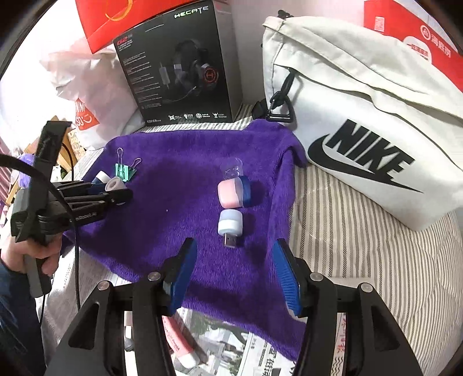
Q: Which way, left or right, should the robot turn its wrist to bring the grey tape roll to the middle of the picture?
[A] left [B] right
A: A
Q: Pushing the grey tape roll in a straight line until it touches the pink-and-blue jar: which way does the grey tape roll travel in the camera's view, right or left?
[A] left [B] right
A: B
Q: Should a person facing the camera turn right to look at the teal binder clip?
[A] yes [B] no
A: A
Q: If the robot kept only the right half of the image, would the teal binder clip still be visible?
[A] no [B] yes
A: A
